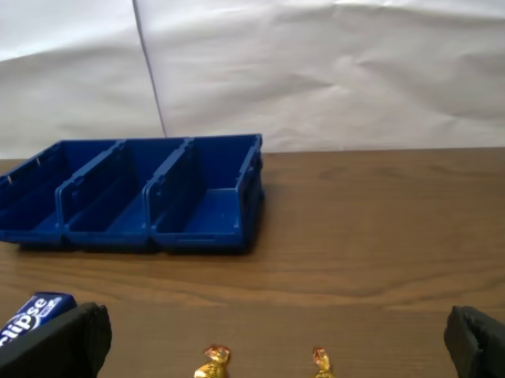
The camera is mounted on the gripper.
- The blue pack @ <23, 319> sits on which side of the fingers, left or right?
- left
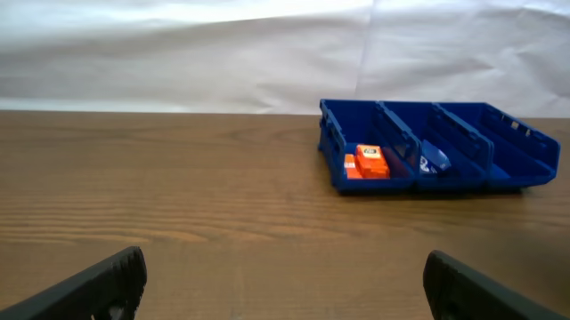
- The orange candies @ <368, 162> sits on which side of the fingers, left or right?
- right
